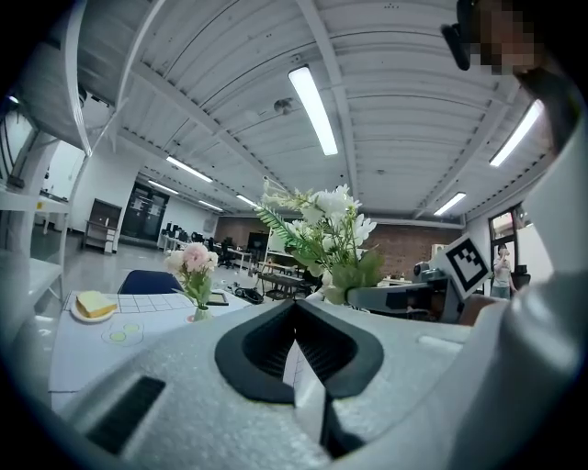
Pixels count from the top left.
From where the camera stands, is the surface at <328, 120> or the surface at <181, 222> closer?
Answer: the surface at <328, 120>
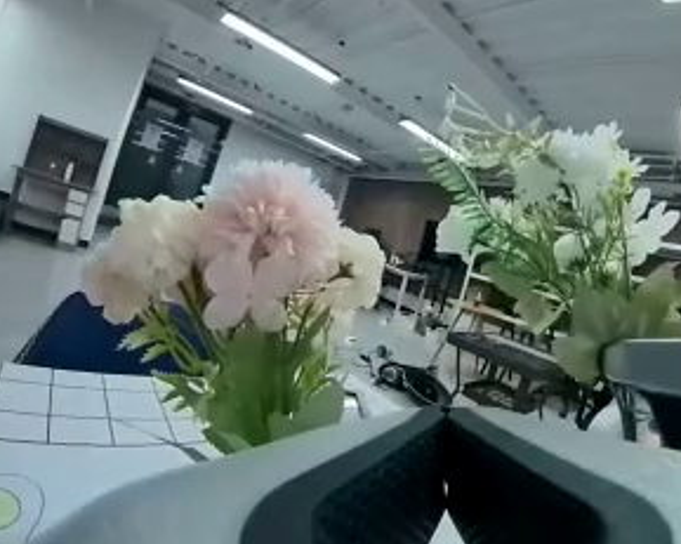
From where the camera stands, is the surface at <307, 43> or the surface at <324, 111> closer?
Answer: the surface at <307, 43>
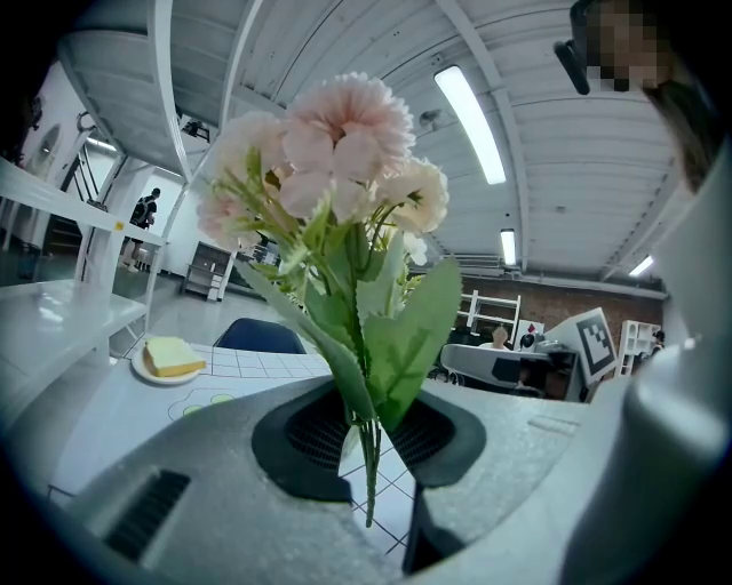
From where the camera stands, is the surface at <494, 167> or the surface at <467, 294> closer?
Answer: the surface at <494, 167>
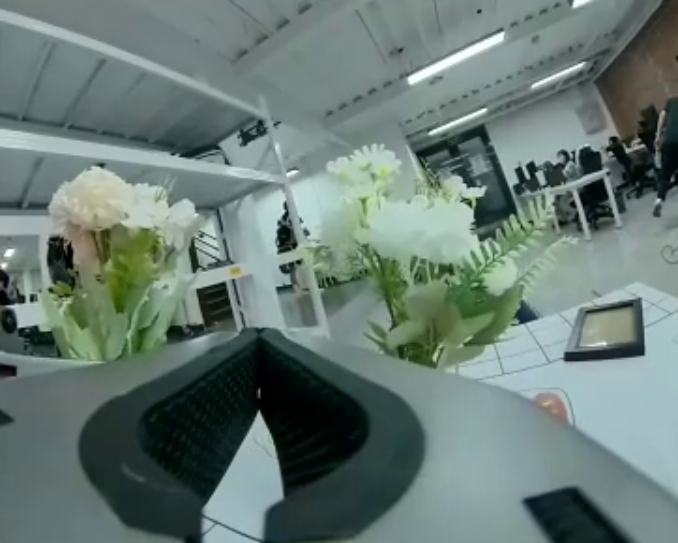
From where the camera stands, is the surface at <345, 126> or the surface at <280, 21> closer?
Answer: the surface at <280, 21>
